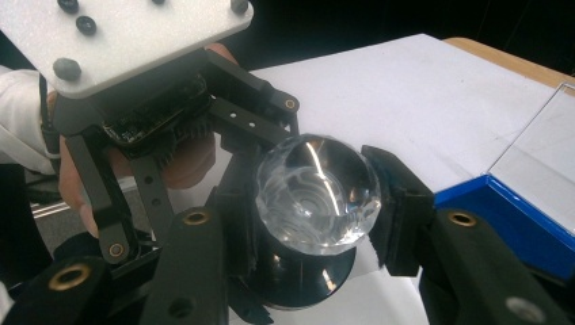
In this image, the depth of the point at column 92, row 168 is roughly 115 mm.
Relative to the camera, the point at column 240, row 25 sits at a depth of 88 mm.
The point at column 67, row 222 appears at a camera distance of 1020 mm.
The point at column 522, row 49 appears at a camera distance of 1193 mm.
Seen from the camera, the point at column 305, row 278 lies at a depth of 95 mm.
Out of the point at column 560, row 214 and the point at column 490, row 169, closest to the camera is the point at column 560, row 214.
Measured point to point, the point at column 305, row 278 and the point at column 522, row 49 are 1543 mm apart.
